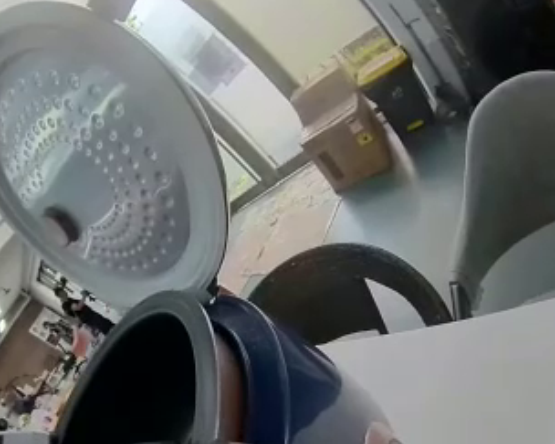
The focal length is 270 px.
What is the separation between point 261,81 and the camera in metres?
2.844

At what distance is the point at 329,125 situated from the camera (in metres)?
2.080

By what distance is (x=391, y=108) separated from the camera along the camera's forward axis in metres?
2.247

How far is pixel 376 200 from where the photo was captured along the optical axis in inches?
80.40

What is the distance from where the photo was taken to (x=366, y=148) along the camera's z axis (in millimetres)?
2129

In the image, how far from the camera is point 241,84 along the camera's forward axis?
2.893 meters

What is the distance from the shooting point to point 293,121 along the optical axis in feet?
10.075
